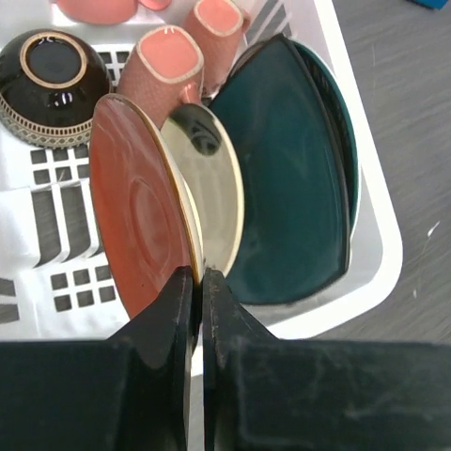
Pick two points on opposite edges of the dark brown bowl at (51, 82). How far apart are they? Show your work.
True size ≈ 10.1 cm
Opposite edges: (23, 139), (72, 36)
Size in pixels = √((72 - 23)² + (139 - 36)²) = 114 px
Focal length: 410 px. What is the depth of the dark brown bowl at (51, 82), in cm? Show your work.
Depth = focal length · true size / size in pixels = 410 · 10.1 / 114 = 36.3 cm
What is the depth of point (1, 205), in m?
0.325
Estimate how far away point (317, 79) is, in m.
0.256
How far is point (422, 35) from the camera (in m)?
0.571
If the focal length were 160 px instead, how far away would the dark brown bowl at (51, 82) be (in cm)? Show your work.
Depth = focal length · true size / size in pixels = 160 · 10.1 / 114 = 14.2 cm
